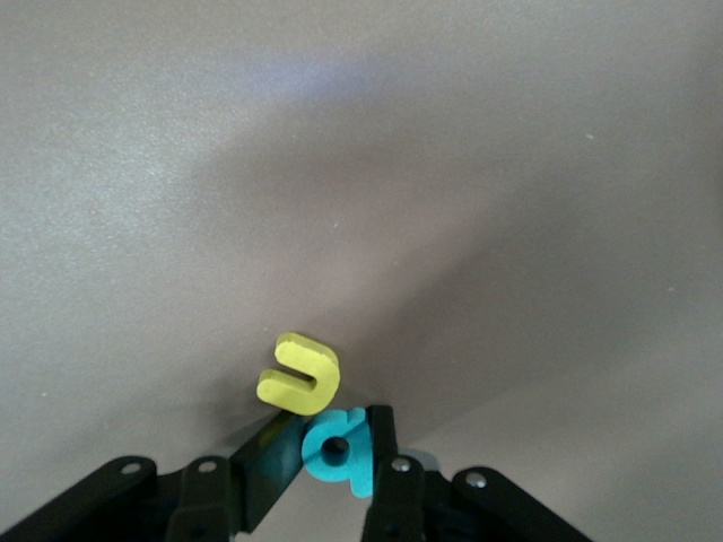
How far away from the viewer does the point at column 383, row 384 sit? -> 15.5 centimetres, roughly.
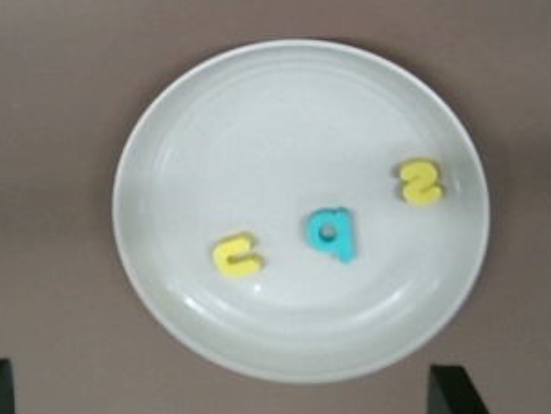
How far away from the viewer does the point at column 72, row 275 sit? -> 42.9 centimetres, roughly.
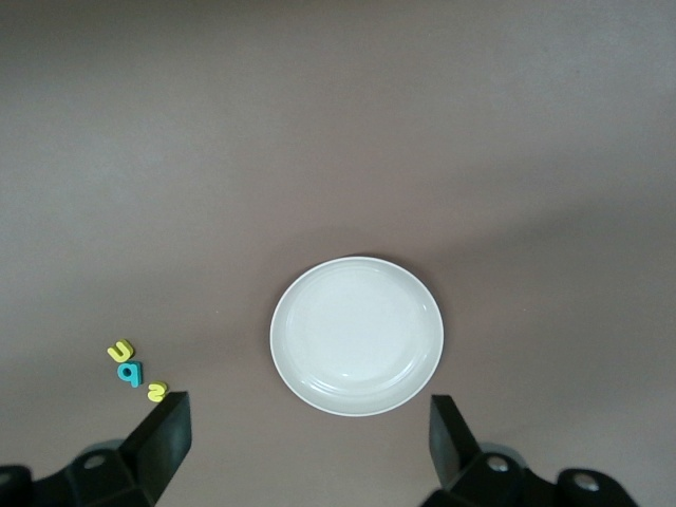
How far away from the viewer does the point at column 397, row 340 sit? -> 48.9 centimetres, roughly.
